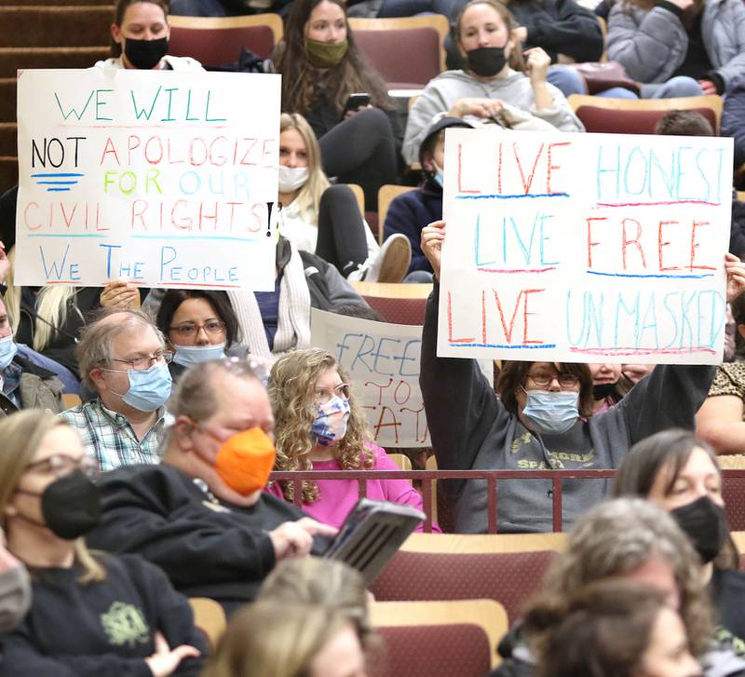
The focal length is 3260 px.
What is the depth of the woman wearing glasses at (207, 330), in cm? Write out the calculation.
Edge pixels: (170, 289), (195, 364)
Actual size ≈ 25.8 cm
Size in pixels = √((195 − 170)² + (364 − 289)²) = 79 px
Distance from the camera = focal length × actual size / size in pixels = 3260 × 25.8 / 79 = 1064.7 cm
